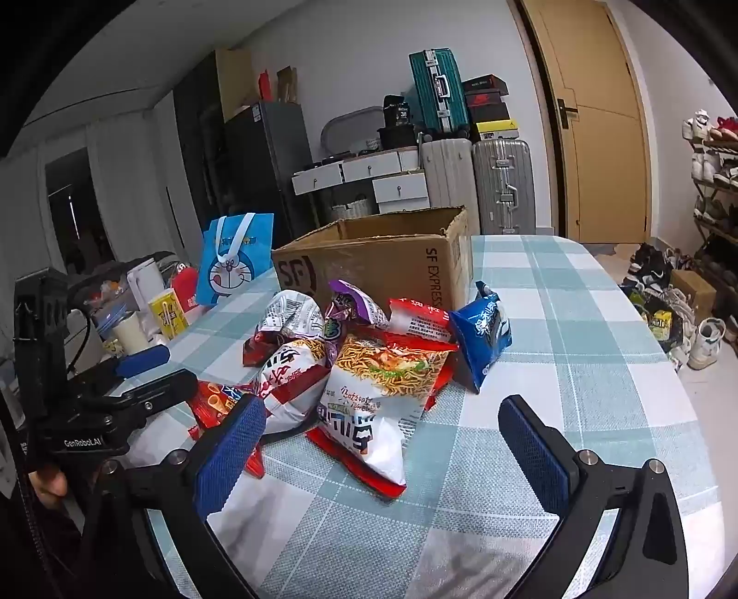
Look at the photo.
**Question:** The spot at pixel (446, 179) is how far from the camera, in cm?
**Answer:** ~179.1 centimetres.

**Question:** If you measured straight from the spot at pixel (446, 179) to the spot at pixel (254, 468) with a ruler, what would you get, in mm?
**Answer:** ~2024 millimetres.

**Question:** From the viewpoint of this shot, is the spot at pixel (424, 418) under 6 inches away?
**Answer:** No.

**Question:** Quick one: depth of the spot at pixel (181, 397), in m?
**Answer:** ~0.182 metres.

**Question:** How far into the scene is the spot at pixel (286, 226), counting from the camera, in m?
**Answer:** ~2.594 metres.

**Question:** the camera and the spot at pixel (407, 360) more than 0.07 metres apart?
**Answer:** Yes.

